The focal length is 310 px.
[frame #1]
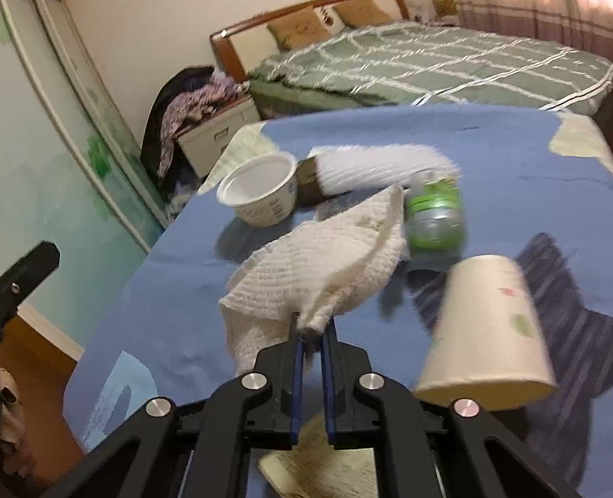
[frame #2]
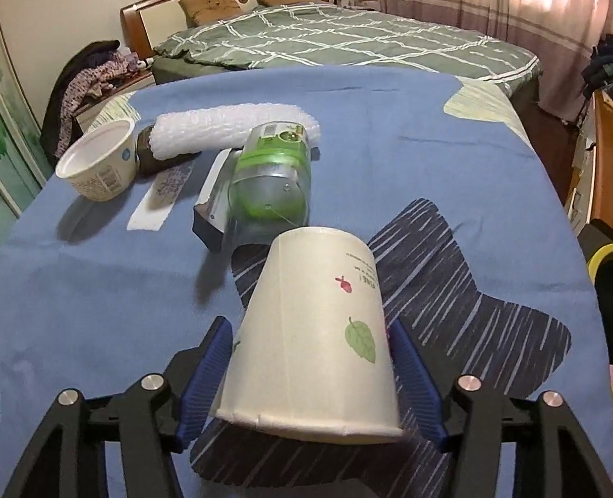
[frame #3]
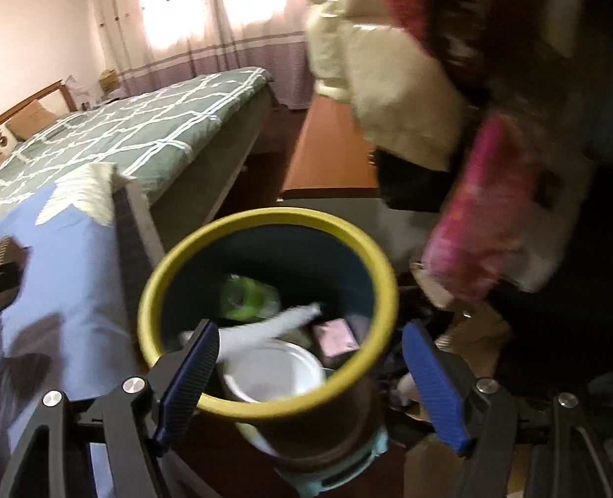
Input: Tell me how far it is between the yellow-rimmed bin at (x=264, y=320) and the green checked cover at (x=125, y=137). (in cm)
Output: 124
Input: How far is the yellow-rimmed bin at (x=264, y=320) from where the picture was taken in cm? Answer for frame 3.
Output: 34
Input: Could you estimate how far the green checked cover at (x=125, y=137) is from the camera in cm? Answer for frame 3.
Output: 113
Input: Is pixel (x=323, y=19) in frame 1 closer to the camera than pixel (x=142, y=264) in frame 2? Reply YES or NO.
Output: NO
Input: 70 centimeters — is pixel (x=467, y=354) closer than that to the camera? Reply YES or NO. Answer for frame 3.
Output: YES
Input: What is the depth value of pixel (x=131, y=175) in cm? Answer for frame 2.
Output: 26
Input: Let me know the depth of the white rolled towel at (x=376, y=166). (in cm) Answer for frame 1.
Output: 29
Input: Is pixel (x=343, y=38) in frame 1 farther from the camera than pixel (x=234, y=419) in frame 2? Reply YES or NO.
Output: YES
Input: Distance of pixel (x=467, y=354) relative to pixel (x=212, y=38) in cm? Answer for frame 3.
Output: 313
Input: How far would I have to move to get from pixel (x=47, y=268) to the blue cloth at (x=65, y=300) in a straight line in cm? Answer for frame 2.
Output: 6
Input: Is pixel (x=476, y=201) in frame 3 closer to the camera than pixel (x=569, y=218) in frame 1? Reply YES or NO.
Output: YES
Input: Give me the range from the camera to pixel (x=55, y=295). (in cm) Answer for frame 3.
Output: 21
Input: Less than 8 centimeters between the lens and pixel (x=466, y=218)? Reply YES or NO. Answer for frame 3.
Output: NO
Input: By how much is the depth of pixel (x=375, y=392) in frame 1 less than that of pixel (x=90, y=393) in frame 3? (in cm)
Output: 8
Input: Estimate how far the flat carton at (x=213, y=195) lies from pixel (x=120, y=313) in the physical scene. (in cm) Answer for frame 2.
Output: 10
